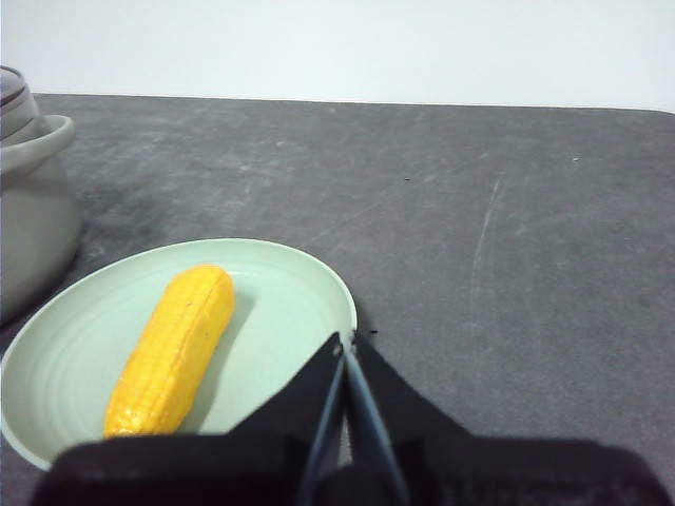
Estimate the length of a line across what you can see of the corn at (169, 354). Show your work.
True size ≈ 4.0 cm
Opposite edges: (138, 340), (205, 372)
Size in the image = √((205 - 138)² + (372 - 340)²) = 74 px
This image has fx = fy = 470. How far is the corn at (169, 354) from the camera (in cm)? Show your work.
Depth = focal length × true size / size in the image = 470 × 4.0 / 74 = 25.4 cm
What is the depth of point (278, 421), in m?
0.08
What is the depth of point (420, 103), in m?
0.75
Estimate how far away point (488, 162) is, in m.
0.55
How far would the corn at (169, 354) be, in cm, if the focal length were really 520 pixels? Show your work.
Depth = focal length × true size / size in the image = 520 × 4.0 / 74 = 28.1 cm
